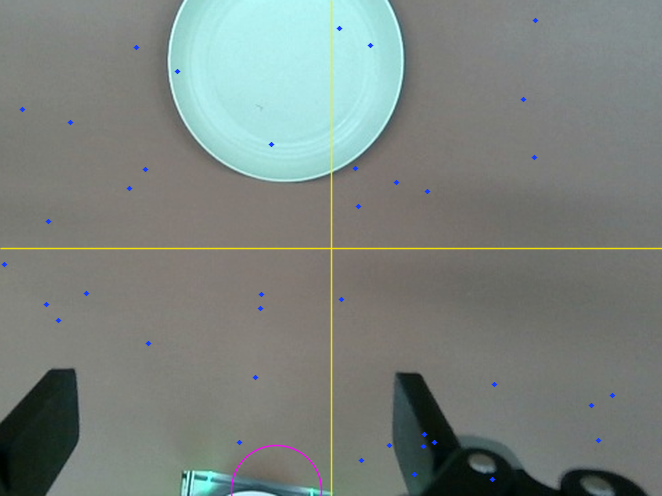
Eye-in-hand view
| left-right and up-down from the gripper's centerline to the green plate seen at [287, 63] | 1.0 inches to the right; 5.6 inches up |
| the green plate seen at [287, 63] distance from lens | 20.9 inches |
